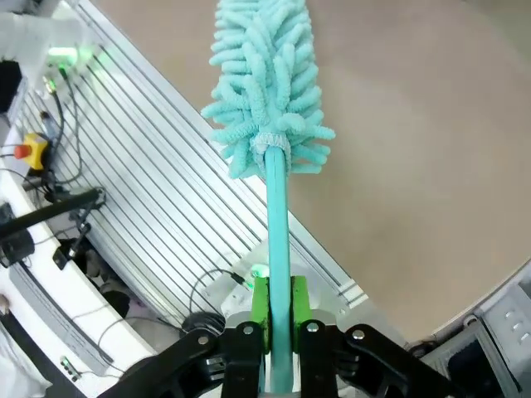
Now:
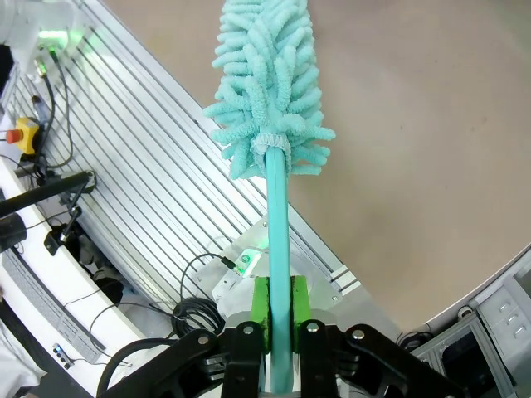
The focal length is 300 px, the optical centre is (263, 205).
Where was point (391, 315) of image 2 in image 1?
[397, 326]
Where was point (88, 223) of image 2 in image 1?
[97, 238]
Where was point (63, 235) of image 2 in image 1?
[72, 250]
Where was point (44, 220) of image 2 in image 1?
[53, 236]
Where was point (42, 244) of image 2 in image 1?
[51, 258]
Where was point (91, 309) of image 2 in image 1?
[100, 323]
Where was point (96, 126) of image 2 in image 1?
[105, 142]
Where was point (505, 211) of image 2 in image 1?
[507, 222]
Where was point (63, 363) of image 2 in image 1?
[70, 376]
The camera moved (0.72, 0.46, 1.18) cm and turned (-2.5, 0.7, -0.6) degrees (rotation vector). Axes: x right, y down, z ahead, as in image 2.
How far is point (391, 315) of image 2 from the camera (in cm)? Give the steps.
In image 1: (397, 326)
Lens distortion: too large to triangulate
Depth ≈ 43.5 cm
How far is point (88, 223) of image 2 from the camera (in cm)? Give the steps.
In image 1: (97, 238)
Lens distortion: too large to triangulate
Depth ≈ 67.9 cm
